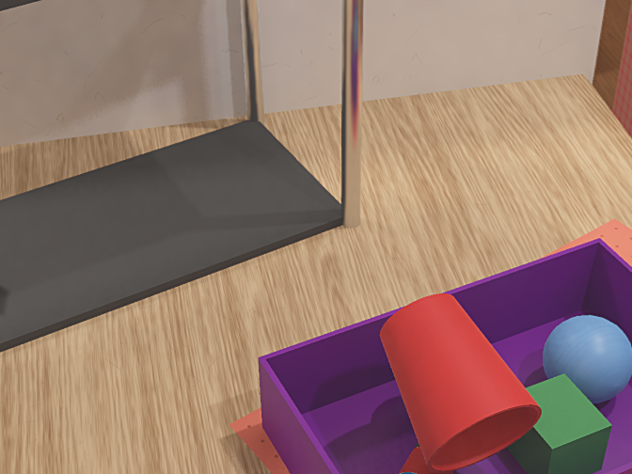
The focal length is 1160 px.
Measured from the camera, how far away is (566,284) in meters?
0.948

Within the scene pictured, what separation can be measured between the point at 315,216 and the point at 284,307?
0.116 meters

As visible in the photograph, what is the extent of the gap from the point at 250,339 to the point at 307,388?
101 millimetres

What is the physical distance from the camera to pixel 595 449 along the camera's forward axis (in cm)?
82.7

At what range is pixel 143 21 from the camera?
112.8cm

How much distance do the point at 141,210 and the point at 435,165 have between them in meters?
0.292

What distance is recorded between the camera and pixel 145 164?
1.140m

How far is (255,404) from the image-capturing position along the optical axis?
0.904 m

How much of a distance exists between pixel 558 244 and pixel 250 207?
28.2cm

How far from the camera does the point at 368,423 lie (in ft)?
2.899

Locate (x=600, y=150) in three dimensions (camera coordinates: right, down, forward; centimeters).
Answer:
(28.2, -8.6, 116.4)

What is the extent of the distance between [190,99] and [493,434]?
0.538 m

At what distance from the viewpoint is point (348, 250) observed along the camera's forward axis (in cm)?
104.8

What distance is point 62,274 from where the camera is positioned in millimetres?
1013

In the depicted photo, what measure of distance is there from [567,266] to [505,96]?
35.3 cm

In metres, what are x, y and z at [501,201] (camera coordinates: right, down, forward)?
(0.175, -0.033, 1.100)

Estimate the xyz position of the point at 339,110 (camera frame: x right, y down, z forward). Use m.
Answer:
(0.025, -0.133, 1.226)

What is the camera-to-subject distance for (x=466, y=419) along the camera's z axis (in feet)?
2.420
